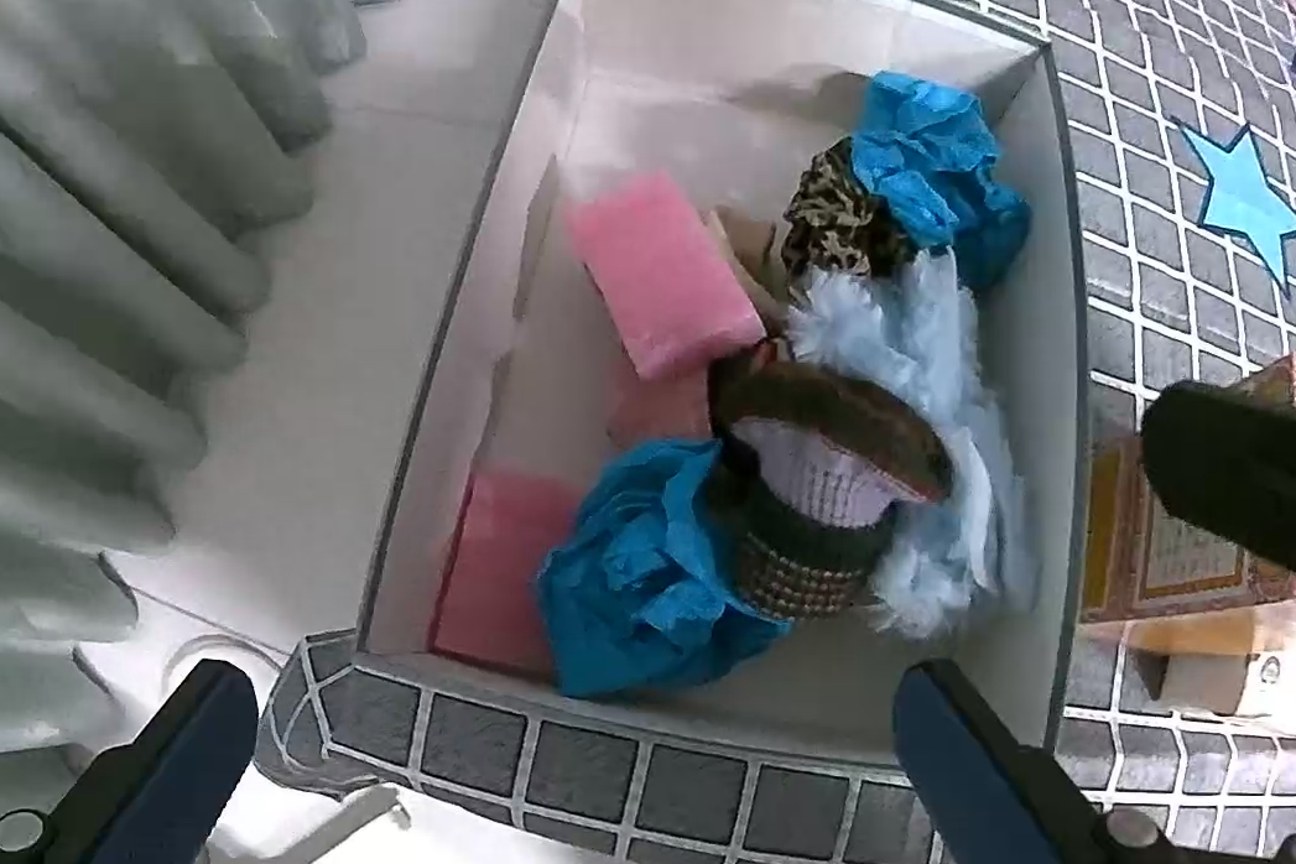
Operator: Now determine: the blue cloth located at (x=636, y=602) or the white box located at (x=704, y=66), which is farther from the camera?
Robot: the white box
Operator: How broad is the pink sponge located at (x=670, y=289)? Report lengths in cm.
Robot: 4.2cm
